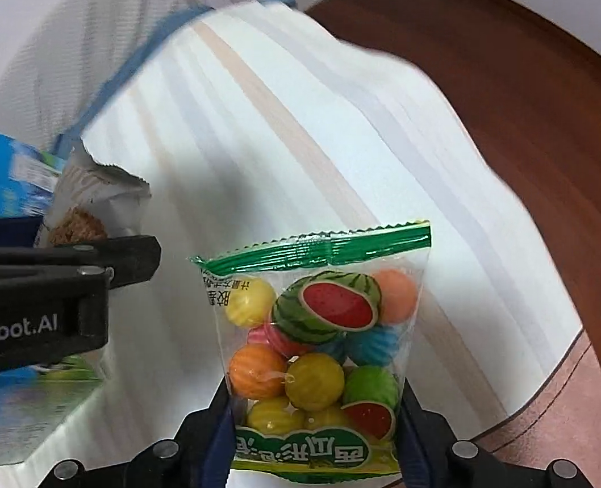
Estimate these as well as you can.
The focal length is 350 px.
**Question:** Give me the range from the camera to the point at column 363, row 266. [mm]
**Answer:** Somewhere near 91 mm.

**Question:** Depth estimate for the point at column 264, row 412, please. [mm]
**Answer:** Around 90 mm.

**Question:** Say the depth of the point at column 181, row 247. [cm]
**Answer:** 22.1 cm from the camera.

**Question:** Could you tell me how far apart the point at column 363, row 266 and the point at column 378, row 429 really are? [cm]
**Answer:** About 4.8 cm, straight-line.

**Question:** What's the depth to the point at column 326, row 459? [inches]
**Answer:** Its depth is about 3.4 in.

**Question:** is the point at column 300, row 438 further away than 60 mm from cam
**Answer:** yes

